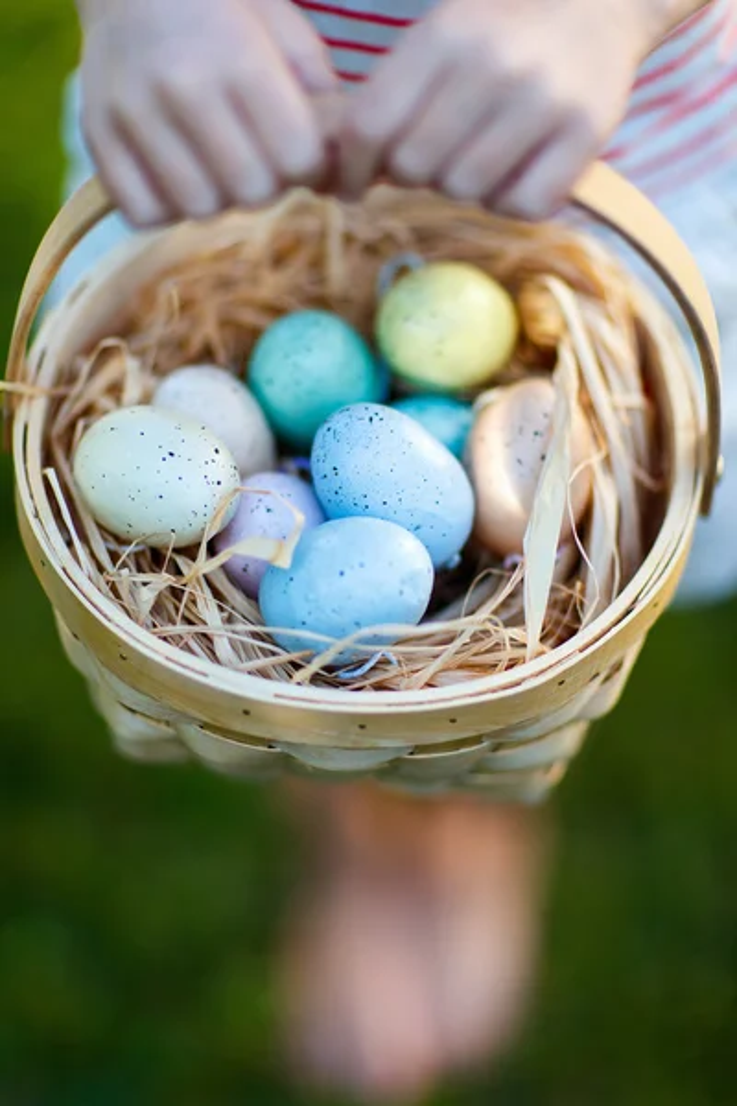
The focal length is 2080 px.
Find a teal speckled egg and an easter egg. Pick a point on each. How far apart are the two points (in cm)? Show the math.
Teal speckled egg: at (312, 373), depth ≈ 71.5 cm
Easter egg: at (520, 461), depth ≈ 68.8 cm
Gap in the image plane ≈ 7.6 cm
Depth gap = 71.5 − 68.8 = 2.7 cm
Total distance = √(gap in the image plane² + depth gap²) = √(7.6² + 2.7²) = 8.1 cm
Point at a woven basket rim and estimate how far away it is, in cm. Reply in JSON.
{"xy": [328, 695], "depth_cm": 60.4}
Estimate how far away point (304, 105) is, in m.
0.616
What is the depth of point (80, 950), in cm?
90.2
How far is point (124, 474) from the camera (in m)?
0.660
